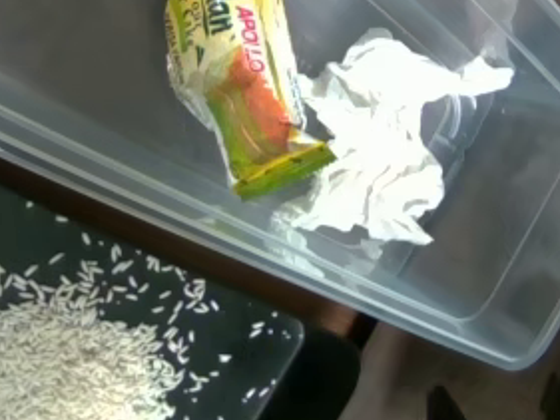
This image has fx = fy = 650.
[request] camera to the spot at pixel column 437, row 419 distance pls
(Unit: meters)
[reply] I'd estimate 0.387 m.
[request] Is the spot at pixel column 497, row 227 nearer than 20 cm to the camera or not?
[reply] no
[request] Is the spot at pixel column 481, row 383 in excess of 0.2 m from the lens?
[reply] yes
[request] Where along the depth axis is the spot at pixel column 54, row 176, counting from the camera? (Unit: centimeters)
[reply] It's 26.1 cm away.
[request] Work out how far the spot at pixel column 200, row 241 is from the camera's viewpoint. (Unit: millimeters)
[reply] About 293 mm from the camera.
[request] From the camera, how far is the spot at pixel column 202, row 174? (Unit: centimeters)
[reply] Roughly 29.8 cm.
